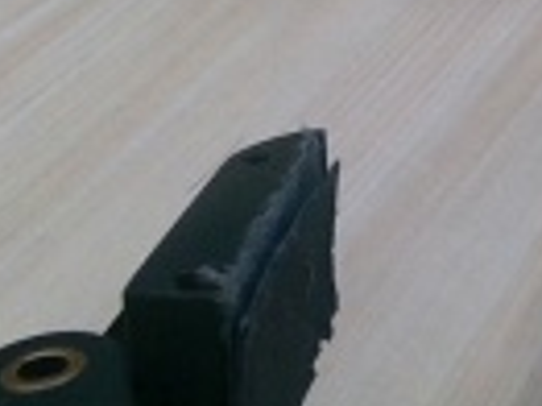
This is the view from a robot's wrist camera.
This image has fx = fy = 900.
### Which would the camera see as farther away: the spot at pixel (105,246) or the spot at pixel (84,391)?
The spot at pixel (105,246) is further.

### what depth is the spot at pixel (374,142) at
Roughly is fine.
I'd estimate 19 centimetres.

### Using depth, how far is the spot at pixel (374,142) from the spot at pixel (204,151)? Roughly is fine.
I get 3 centimetres.

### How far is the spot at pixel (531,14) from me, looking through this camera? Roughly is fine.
Roughly 21 centimetres from the viewpoint.

